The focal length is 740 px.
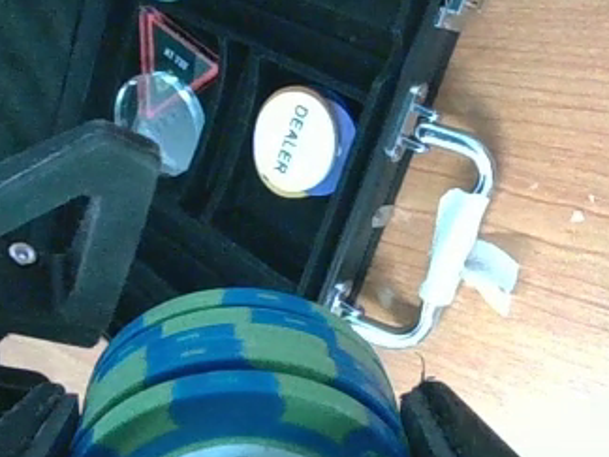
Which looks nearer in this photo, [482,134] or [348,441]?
[348,441]

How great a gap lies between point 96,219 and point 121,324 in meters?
0.32

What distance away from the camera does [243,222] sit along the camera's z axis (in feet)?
1.27

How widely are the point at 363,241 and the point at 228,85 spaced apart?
0.11 meters

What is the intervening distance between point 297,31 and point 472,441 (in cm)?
30.9

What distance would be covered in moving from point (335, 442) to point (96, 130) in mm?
74

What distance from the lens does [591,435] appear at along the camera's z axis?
309mm

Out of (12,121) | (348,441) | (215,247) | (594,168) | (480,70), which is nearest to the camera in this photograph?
(348,441)

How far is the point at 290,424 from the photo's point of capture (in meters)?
0.08

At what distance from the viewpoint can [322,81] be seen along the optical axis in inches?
13.29

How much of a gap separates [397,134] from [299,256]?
0.09 metres

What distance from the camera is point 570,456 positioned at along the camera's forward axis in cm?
31.5

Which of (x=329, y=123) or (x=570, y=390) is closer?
(x=570, y=390)

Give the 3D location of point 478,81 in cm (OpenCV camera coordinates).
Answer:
(7.4, -6.3, 31.9)

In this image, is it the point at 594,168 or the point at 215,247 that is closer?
the point at 594,168

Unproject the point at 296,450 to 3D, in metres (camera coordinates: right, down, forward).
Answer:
(-0.001, 0.022, 0.077)

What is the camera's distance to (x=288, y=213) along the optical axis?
0.37 m

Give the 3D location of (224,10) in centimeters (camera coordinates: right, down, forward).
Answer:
(-4.3, -11.7, 38.5)

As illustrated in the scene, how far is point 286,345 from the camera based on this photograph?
8.3cm

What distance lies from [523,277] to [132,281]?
22.8 cm

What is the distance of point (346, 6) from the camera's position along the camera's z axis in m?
0.34

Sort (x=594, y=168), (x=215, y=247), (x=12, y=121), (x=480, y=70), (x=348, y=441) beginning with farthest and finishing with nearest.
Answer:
1. (x=12, y=121)
2. (x=215, y=247)
3. (x=480, y=70)
4. (x=594, y=168)
5. (x=348, y=441)

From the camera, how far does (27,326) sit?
17.0cm
